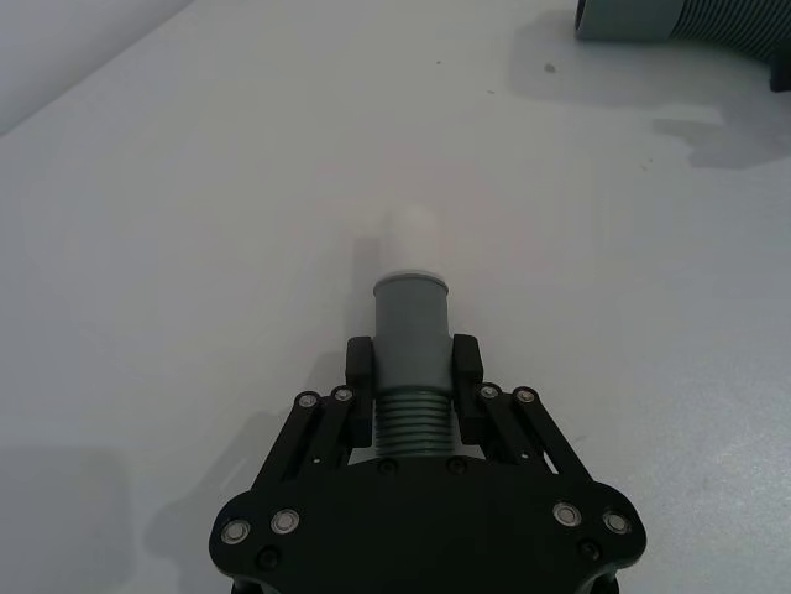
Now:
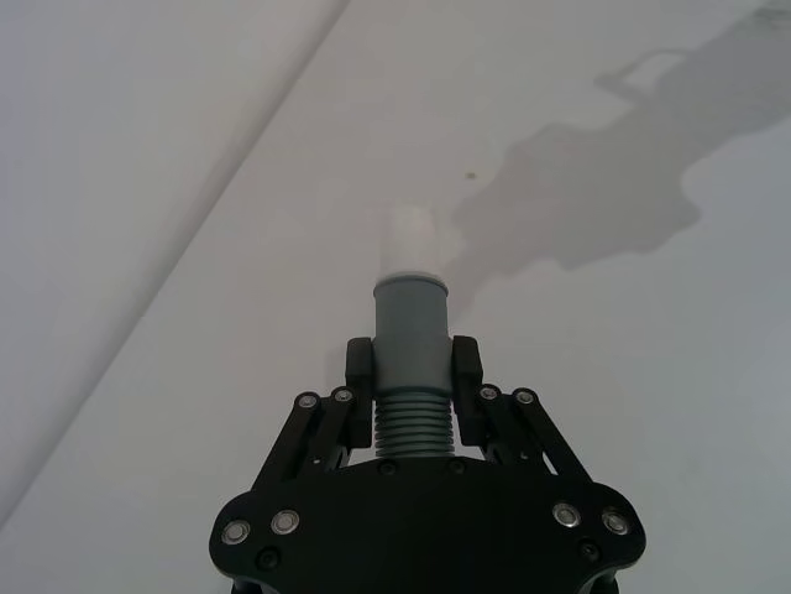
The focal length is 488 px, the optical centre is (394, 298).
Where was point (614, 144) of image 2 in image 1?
[739, 104]
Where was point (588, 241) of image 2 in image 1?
[677, 200]
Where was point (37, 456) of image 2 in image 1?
out of view
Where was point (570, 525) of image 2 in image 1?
on the gripper
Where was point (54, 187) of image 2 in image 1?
out of view
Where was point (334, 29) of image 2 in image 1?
out of view
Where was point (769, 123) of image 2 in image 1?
out of view
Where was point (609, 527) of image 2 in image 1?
on the gripper
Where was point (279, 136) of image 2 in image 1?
out of view
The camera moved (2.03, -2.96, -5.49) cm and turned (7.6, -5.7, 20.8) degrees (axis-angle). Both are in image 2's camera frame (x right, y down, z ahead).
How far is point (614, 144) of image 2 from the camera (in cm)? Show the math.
Match in image 1: (739, 104)
Lens distortion: small
Corrected for the turn = (739, 104) rotated by (-7.6, 5.7, -20.8) degrees = (709, 47)
Disparity in y = 47 - 144 = -97 px
Pixels from centre = 47 - 298 = -251 px
Depth = (focal length * move down - pixels from centre * move ahead) / disparity = (488 * (-2.96) - (-251) * (-5.49)) / (-97) = (-1444.48 - 1377.99) / (-97) = -2822.47 / (-97) = 29.1 cm
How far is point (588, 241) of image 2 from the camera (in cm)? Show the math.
Match in image 1: (677, 200)
Lens distortion: small
Corrected for the turn = (677, 200) rotated by (-7.6, 5.7, -20.8) degrees = (690, 156)
Disparity in x = 690 - 588 = 102 px
Pixels from centre = 690 - 394 = 296 px
Depth = (focal length * move right - pixels from centre * move ahead) / disparity = (488 * 2.03 - 296 * (-5.49)) / 102 = (990.64 - (-1625.04)) / 102 = 2615.68 / 102 = 25.6 cm
